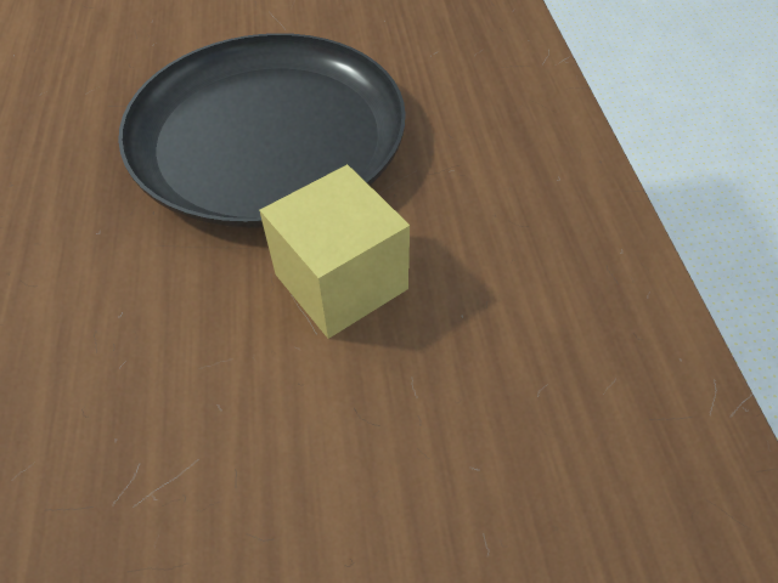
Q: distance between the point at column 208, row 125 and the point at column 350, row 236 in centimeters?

Approx. 16 cm.

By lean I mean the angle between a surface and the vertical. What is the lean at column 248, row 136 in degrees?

Approx. 90 deg.

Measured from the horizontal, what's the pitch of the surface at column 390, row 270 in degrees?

Approx. 90 deg.

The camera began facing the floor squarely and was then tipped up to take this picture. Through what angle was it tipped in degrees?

Approx. 36 deg.

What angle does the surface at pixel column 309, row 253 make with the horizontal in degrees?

Approx. 0 deg.

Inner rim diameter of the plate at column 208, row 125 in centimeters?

Approx. 16 cm.

